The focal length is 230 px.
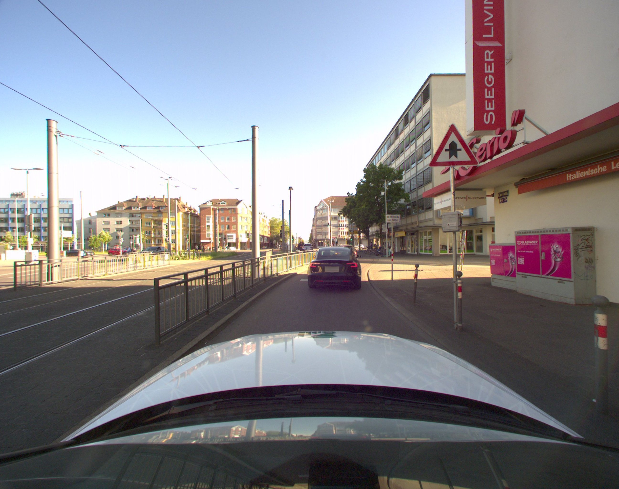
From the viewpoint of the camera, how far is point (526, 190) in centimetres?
636

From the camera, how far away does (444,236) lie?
28884mm

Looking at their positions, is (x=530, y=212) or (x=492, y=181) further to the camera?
(x=492, y=181)

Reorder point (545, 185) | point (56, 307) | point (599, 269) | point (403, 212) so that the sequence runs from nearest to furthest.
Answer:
point (599, 269) → point (56, 307) → point (545, 185) → point (403, 212)

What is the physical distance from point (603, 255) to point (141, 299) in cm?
1107

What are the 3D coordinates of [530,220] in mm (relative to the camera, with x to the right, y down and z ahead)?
(6228, -642, 6662)

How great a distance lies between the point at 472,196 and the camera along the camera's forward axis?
811cm

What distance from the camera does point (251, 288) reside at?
24.4 ft

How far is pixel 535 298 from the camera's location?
19.1 feet

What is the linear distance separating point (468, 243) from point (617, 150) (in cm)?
2738

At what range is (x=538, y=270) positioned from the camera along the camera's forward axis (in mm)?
5932

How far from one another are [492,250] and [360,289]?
453 centimetres

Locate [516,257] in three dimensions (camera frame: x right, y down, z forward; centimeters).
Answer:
(572, 41, 653)

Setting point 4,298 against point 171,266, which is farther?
point 171,266

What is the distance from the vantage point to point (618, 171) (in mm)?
4739

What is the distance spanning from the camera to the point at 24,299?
21.5ft

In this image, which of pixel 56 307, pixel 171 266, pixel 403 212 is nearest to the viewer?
pixel 56 307

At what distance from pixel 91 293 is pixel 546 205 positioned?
1344 centimetres

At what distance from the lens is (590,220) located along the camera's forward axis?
524 centimetres

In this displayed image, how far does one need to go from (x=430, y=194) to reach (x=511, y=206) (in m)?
2.55

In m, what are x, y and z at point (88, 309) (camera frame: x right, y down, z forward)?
(-5.14, 1.50, 5.30)

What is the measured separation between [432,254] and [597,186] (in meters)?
22.0

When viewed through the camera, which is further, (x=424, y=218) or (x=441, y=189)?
(x=424, y=218)
